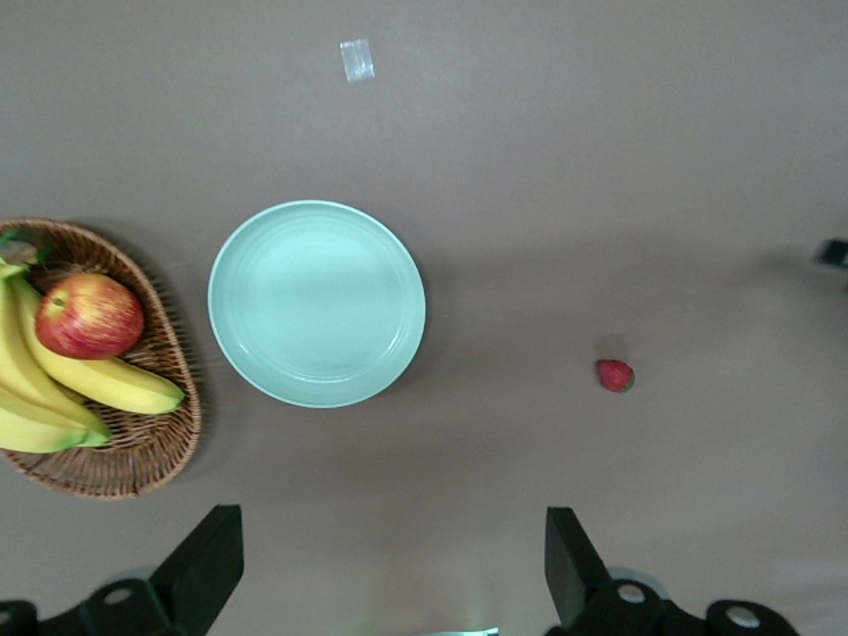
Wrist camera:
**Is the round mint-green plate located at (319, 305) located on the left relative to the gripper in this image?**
Yes

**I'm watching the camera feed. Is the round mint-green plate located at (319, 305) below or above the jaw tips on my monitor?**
Above

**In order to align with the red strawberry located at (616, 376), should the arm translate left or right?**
Right

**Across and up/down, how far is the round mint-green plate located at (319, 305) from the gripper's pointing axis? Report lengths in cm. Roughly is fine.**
Left 9 cm, up 5 cm

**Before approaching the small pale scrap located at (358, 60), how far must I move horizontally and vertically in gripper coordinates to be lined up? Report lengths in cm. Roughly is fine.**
Left 5 cm, up 26 cm

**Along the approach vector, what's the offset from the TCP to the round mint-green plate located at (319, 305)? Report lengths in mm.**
~335 mm

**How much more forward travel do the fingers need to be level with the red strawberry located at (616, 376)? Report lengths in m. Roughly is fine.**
~0.34 m

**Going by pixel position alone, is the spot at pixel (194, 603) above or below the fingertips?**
Below

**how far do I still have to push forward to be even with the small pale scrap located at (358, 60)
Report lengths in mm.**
~295 mm

